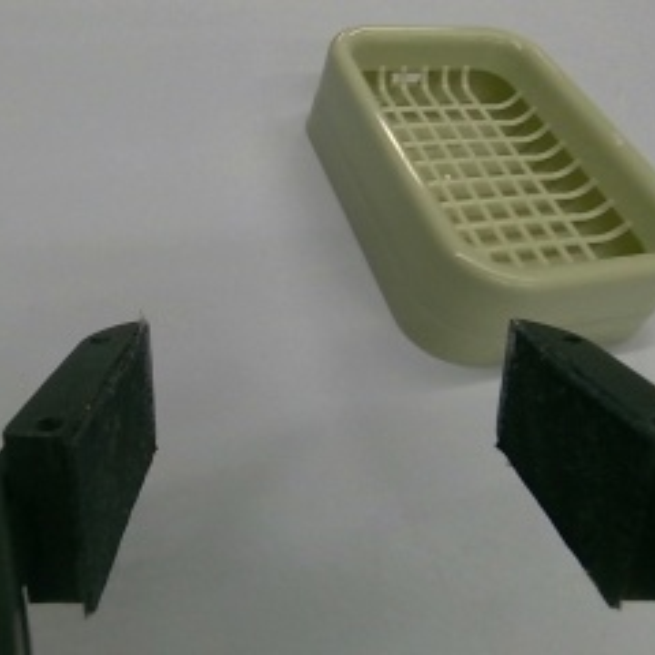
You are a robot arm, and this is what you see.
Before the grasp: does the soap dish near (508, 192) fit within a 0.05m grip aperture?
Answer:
No
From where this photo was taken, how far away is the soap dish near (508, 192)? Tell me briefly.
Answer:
The soap dish near (508, 192) appears at a camera distance of 0.191m.
